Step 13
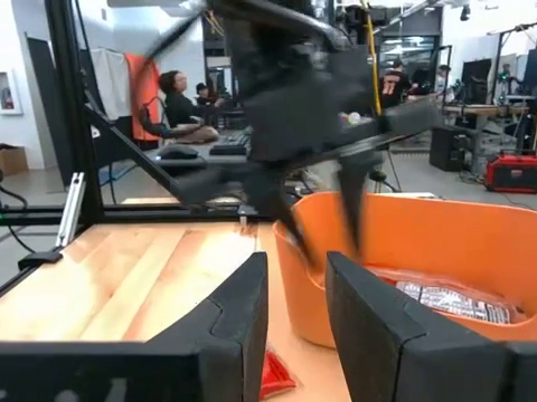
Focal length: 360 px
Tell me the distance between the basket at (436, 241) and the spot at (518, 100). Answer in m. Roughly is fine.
4.12 meters
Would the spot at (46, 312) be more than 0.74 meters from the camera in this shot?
no
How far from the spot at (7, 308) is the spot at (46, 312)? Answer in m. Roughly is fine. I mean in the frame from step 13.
0.06 meters
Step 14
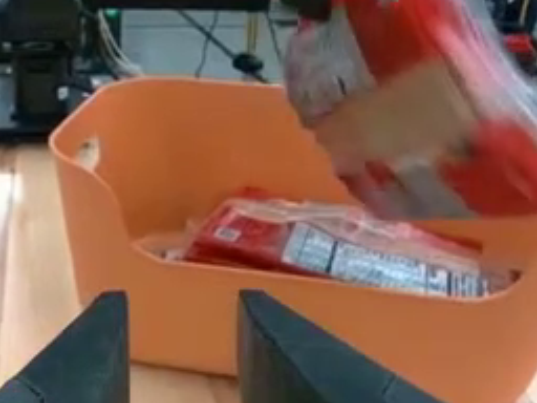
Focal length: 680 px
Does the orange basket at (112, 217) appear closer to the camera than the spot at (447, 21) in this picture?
no
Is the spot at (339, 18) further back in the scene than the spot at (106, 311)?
yes
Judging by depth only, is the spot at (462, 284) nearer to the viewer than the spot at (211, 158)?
yes
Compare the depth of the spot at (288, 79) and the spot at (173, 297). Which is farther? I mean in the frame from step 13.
the spot at (173, 297)
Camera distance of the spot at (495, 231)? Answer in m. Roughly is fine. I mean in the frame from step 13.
0.42 meters
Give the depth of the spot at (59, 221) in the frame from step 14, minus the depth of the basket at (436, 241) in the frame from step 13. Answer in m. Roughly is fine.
0.07 meters
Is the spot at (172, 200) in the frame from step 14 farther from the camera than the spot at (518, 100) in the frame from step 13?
no
